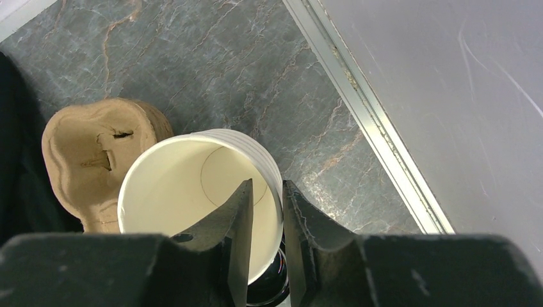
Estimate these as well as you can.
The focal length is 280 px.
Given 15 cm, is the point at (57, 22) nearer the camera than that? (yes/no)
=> No.
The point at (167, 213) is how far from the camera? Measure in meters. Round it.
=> 0.17
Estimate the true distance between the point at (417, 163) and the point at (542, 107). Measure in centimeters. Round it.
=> 21
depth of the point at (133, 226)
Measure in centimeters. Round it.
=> 15
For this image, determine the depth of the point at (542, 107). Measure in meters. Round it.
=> 0.14
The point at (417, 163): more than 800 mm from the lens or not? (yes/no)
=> No.
